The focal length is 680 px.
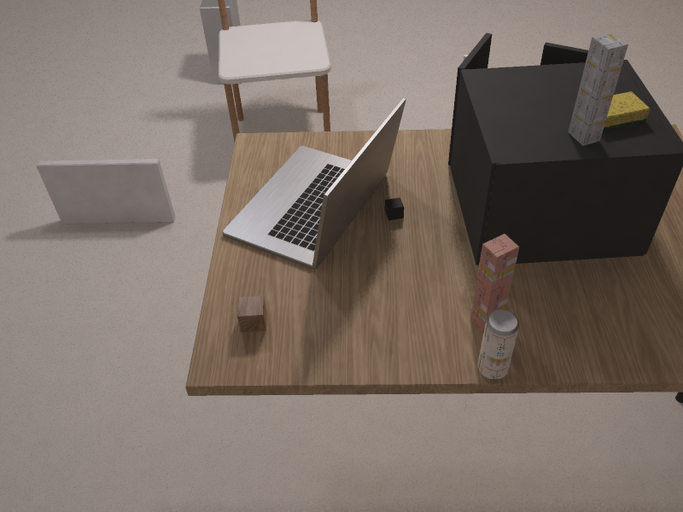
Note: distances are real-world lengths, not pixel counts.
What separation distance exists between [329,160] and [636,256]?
70.1cm

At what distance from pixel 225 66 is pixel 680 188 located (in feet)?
5.85

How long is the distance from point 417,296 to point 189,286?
1375 mm

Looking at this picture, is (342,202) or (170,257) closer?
(342,202)

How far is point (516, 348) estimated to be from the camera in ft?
4.01

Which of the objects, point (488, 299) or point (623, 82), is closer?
point (488, 299)

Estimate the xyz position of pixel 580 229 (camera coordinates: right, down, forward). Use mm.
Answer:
(458, -52, 1304)

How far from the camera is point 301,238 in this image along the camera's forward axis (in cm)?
141.8

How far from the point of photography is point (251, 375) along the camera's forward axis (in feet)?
3.94

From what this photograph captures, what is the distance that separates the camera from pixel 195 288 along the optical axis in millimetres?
2484

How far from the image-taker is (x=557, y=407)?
2093 millimetres

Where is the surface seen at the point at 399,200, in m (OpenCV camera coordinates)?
(0.126, -0.120, 1.460)

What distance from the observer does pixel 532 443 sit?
79.23 inches

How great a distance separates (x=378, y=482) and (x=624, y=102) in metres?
1.23

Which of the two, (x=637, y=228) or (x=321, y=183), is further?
(x=321, y=183)

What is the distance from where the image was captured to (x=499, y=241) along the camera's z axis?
1.13 meters

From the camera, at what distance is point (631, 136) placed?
1.22m
